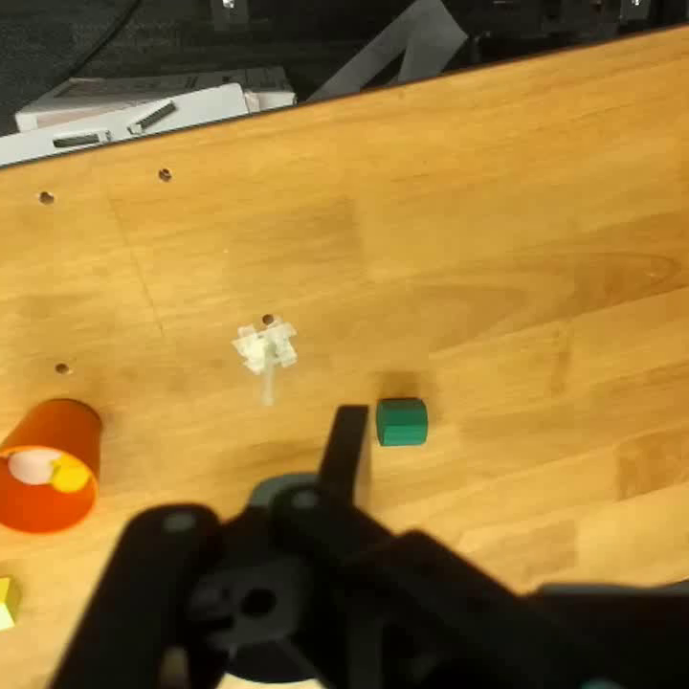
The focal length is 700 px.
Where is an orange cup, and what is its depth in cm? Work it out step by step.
Pixel: (61, 424)
Edge pixels: (33, 532), (43, 402)
Size in the image = sqrt((43 - 33)^2 + (532 - 402)^2) = 130 px
Physical size: about 9.5 cm
Distance from the camera = focal length * physical size / size in the image = 700 * 9.5 / 130 = 51.2 cm
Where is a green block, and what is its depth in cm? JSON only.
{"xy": [402, 419], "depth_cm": 57.6}
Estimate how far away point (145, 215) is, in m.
0.502
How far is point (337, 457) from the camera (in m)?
0.132
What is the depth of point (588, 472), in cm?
70.0
